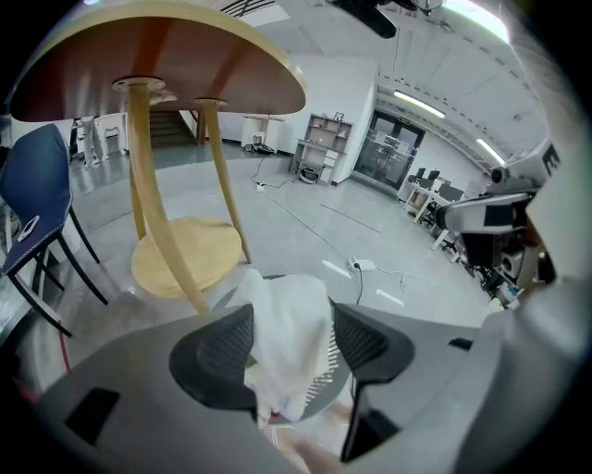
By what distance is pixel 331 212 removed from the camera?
5.334 ft

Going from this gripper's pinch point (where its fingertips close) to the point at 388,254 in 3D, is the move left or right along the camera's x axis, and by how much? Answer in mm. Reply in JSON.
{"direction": "right", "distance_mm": 925}

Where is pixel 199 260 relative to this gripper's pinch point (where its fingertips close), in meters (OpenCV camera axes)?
(-0.298, 0.020, 0.267)

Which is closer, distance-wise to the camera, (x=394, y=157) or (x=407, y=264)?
(x=407, y=264)

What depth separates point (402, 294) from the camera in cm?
82.3

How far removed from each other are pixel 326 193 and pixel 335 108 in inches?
71.97

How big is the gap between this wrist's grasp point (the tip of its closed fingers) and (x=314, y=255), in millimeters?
852

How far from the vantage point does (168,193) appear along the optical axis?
3.490 ft

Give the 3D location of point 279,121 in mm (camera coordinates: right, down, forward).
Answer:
(-293, -2343, 2363)

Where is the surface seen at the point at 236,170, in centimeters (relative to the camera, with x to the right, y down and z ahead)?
(-77.0, -87.7, 167.9)

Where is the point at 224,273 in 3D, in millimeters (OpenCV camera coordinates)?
(-202, 107, 371)

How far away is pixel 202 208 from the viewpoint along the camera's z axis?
1070mm

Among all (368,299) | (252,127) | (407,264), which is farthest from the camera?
(252,127)

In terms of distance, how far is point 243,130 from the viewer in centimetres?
267.0

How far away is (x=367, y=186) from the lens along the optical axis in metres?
4.30

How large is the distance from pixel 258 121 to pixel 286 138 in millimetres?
741

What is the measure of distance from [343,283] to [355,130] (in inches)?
111.00

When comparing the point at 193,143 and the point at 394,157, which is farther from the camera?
the point at 394,157

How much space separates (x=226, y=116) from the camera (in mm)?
3085

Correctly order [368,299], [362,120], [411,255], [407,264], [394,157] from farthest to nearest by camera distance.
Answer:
1. [394,157]
2. [362,120]
3. [411,255]
4. [407,264]
5. [368,299]

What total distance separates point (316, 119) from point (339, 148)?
2.485 ft

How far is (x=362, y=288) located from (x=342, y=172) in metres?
2.76

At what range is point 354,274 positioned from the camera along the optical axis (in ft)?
2.93

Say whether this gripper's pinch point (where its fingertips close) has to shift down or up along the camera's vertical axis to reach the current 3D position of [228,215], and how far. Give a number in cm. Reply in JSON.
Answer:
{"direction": "up", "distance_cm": 23.1}

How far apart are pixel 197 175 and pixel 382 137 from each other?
5.43 meters

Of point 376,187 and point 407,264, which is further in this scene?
point 376,187

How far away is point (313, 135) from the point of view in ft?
8.29
